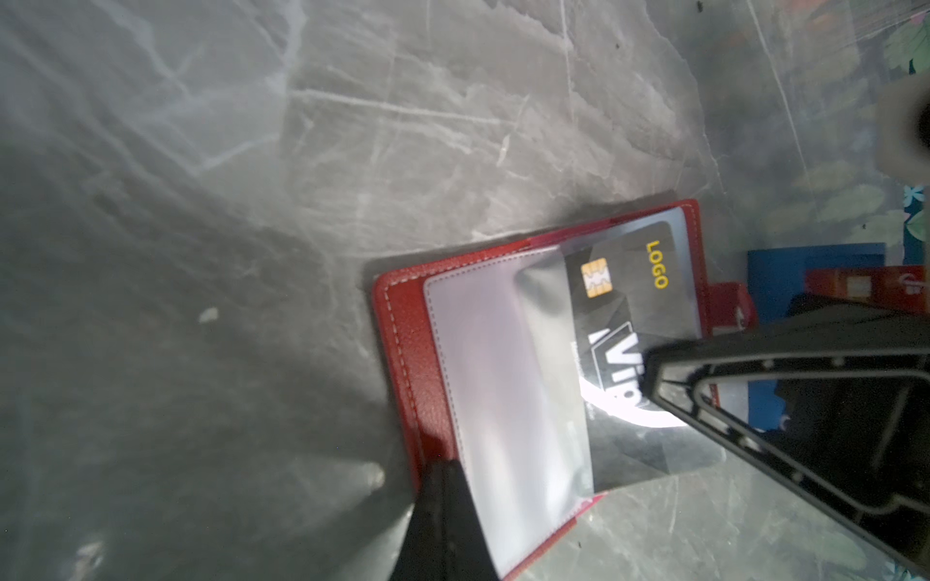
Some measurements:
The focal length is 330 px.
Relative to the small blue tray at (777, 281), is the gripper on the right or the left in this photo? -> left
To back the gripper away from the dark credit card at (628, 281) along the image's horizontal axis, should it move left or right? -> left
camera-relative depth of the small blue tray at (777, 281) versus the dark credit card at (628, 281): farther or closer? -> farther
